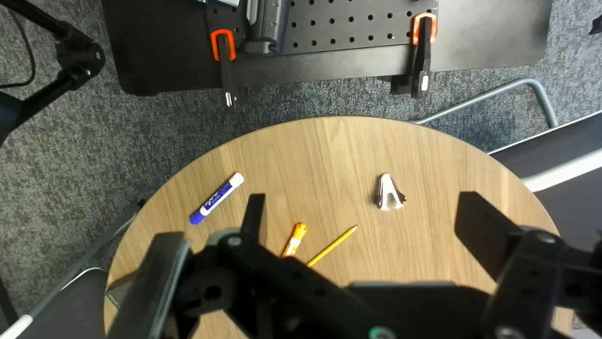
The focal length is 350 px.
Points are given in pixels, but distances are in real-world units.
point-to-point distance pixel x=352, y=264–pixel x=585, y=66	50.4 inches
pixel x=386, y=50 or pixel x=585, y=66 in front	pixel x=386, y=50
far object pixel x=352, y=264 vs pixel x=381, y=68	pixel x=352, y=264
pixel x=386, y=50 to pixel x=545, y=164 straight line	20.4 inches
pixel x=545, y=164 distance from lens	30.3 inches
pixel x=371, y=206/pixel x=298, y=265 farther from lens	pixel x=371, y=206
